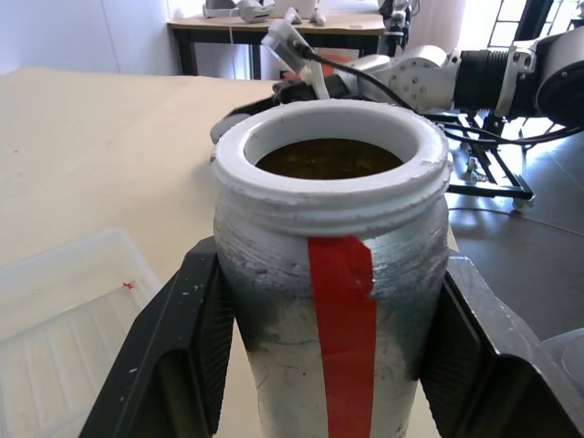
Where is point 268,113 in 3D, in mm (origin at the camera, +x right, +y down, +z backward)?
(-5, -23, -78)

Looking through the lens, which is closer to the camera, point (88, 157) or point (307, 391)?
point (307, 391)

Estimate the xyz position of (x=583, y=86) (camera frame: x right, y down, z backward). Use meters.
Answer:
(0.224, -0.104, -0.273)

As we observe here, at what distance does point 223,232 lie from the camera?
0.222 feet

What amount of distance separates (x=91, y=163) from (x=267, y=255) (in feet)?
1.37

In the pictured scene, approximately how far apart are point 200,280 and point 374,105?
0.163 feet

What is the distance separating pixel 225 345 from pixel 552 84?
12.99 inches

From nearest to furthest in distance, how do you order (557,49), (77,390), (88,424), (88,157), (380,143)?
1. (88,424)
2. (380,143)
3. (77,390)
4. (557,49)
5. (88,157)

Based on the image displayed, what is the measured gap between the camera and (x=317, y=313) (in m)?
0.06

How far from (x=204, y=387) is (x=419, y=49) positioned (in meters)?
0.36

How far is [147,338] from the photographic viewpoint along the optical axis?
0.06m

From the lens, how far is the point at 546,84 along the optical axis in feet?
0.94

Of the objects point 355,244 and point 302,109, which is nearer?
point 355,244

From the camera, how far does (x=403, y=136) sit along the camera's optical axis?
0.230 feet

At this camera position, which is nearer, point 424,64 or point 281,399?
point 281,399

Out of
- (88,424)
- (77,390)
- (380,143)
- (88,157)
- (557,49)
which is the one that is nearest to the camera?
(88,424)

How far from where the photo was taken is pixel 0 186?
368 mm

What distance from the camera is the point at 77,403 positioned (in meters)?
0.19

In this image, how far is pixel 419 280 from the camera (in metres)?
0.06

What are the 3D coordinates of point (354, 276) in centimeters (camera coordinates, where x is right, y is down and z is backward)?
(1.0, 0.9, -5.7)

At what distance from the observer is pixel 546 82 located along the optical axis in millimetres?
286

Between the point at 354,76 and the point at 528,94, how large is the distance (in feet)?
0.50

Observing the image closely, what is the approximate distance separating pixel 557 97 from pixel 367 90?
0.517 ft
